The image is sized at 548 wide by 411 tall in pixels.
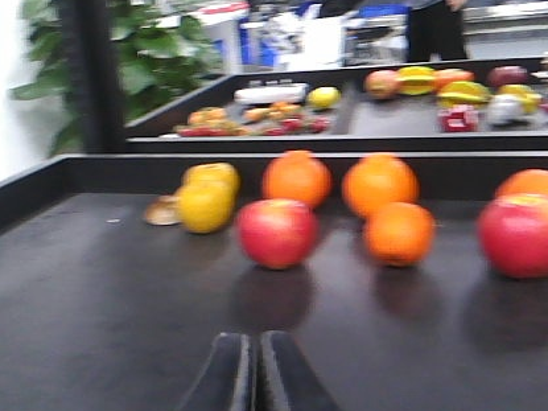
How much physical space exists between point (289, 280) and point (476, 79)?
111.2cm

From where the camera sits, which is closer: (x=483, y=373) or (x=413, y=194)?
(x=483, y=373)

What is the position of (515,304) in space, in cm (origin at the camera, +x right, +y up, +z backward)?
(25.5, -10.5, -70.4)

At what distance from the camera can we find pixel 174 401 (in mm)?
594

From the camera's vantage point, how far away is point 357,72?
5.920ft

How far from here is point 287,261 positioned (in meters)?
0.81

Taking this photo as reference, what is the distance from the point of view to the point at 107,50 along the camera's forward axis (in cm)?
121.8

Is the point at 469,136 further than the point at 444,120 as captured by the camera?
No

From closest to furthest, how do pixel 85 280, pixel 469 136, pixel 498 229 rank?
pixel 498 229 < pixel 85 280 < pixel 469 136

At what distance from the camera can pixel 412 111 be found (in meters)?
1.57

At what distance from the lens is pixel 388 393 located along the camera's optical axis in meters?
0.58

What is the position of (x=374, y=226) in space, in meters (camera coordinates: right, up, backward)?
(0.122, -0.026, -0.803)

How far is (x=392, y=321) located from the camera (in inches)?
27.25

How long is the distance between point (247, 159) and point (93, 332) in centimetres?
46.8

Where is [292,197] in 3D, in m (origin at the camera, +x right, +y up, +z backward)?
(0.027, 0.011, -0.987)

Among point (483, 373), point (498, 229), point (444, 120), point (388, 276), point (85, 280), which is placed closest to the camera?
point (483, 373)

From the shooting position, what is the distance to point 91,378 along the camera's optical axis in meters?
0.64

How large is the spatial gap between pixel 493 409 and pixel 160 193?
2.519ft

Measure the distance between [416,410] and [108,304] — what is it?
0.40 m

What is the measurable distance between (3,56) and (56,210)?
1.86m

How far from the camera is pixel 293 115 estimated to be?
1.61 m

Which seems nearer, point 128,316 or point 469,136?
point 128,316

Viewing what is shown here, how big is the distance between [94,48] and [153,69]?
146.4 centimetres
